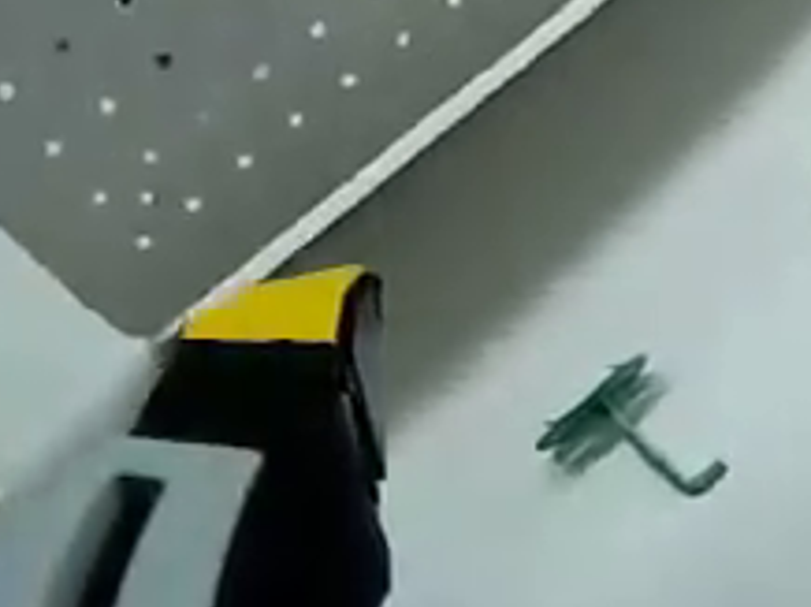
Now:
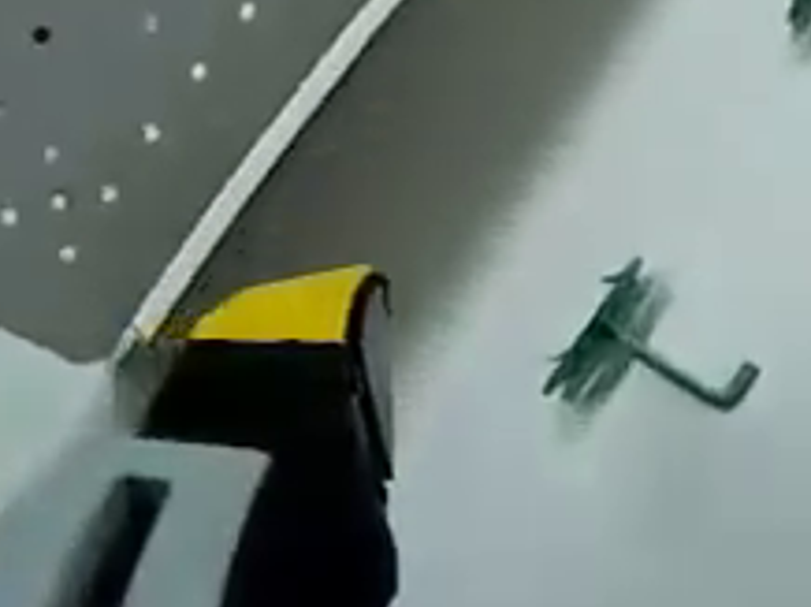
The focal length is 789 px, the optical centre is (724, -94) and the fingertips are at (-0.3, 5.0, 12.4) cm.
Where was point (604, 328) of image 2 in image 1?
[600, 405]
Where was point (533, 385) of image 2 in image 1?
[530, 442]
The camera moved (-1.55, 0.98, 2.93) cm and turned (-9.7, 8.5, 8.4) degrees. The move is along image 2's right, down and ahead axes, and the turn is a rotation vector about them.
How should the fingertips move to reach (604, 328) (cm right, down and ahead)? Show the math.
Same point in image 1: (600, 405)
Lens distortion: too large to triangulate
Depth by eye ≈ 18.2 cm
Right of the camera ≈ -3.1 cm
Down from the camera ≈ 10.9 cm
Offset = (right, down, depth) - fingertips = (-3.1, 10.9, 18.2) - (-0.3, 5.0, 12.4) = (-2.8, 5.9, 5.8) cm
Between the fingers? no
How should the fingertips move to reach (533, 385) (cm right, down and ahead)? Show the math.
Same point in image 1: (530, 442)
Lens distortion: too large to triangulate
Depth by eye ≈ 17.7 cm
Right of the camera ≈ -5.1 cm
Down from the camera ≈ 12.7 cm
Offset = (right, down, depth) - fingertips = (-5.1, 12.7, 17.7) - (-0.3, 5.0, 12.4) = (-4.8, 7.7, 5.3) cm
Between the fingers? no
